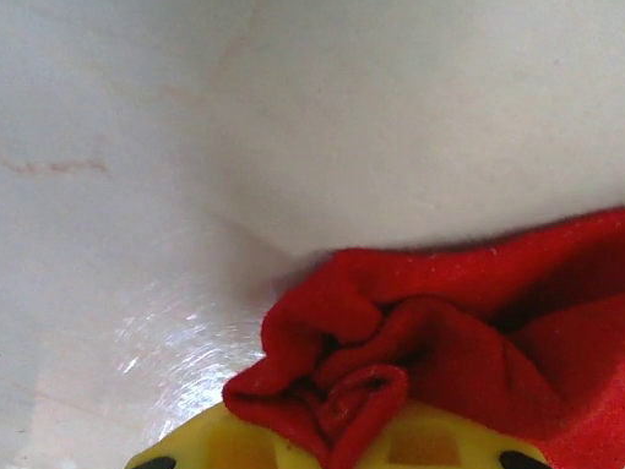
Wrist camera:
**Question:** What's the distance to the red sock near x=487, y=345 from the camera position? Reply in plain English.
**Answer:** I'd say 7.5 centimeters.

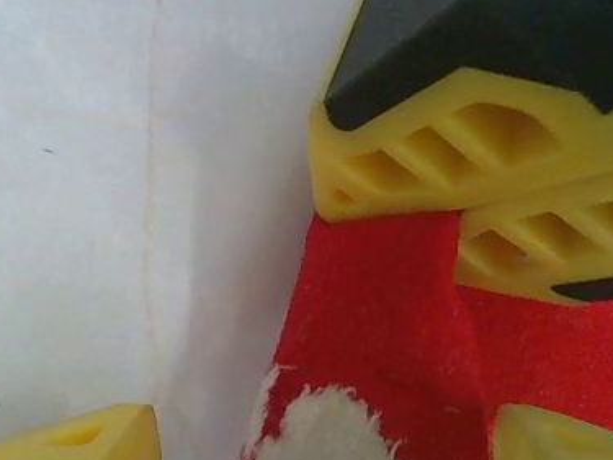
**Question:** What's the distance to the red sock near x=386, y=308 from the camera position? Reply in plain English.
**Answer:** I'd say 9.8 centimeters.

